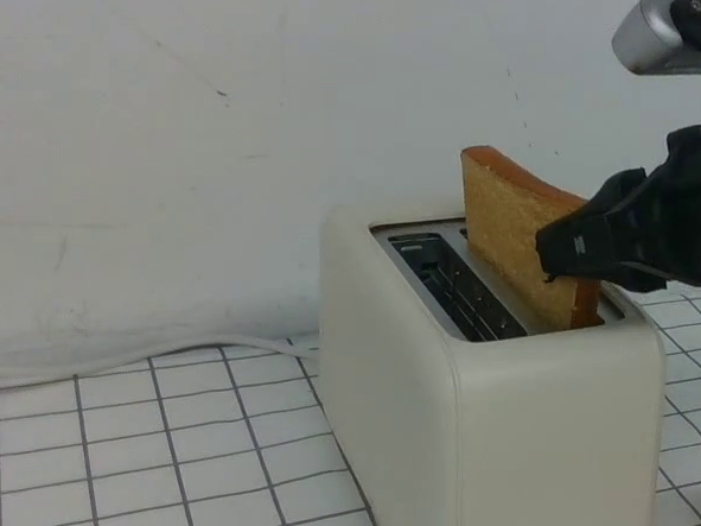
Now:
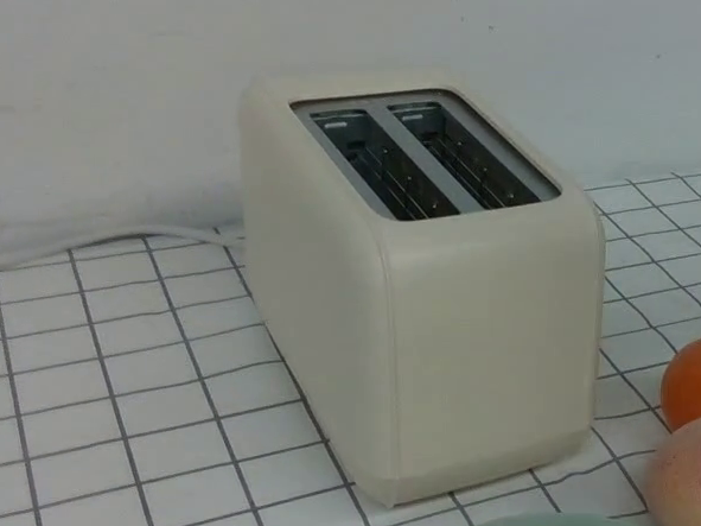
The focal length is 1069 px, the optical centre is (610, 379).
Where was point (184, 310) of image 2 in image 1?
[256, 418]
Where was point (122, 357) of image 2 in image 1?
[196, 464]
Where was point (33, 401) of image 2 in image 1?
[110, 506]
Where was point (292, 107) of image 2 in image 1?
[371, 231]
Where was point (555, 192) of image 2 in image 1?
[619, 315]
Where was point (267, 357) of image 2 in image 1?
[334, 466]
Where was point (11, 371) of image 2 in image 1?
[90, 475]
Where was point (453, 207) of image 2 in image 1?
[521, 327]
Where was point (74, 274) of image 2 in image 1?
[153, 382]
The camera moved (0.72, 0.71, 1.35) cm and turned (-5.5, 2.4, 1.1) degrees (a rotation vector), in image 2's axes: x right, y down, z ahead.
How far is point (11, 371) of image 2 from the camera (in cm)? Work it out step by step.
Match in image 1: (90, 475)
Lens distortion: small
Without the rotation = (90, 475) rotated by (5.5, -2.4, -1.1) degrees = (37, 384)
Parallax in x = 37 − 11 = 26 px
Pixels from centre = 37 − 610 = -573 px
Depth = (focal length × move right − pixels from centre × move ahead) ÷ parallax = (1069 × 0.72 − (-573) × 1.35) ÷ 26 = (769.68 − (-773.55)) ÷ 26 = 1543.23 ÷ 26 = 59.4 cm
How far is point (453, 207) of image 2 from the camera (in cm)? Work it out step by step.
Match in image 1: (521, 327)
Lens distortion: small
Without the rotation = (521, 327) rotated by (5.5, -2.4, -1.1) degrees = (473, 225)
Parallax in x = 473 − 453 = 20 px
Pixels from centre = 473 − 610 = -137 px
Depth = (focal length × move right − pixels from centre × move ahead) ÷ parallax = (1069 × 0.72 − (-137) × 1.35) ÷ 20 = (769.68 − (-184.95)) ÷ 20 = 954.63 ÷ 20 = 47.7 cm
